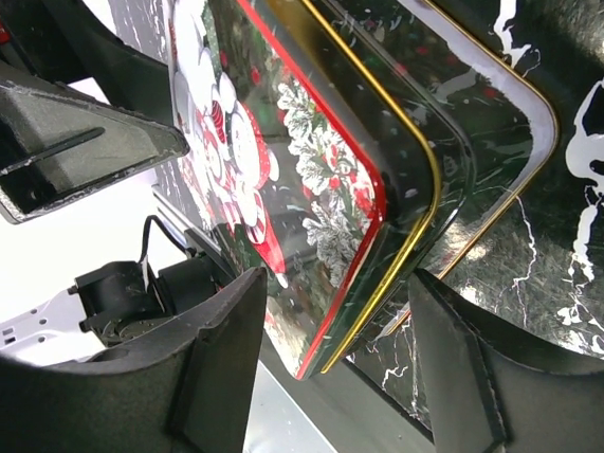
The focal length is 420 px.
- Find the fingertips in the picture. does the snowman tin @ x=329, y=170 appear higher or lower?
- higher
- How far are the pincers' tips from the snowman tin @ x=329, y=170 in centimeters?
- roughly 5.0 cm
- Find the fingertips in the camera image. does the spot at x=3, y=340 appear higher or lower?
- lower
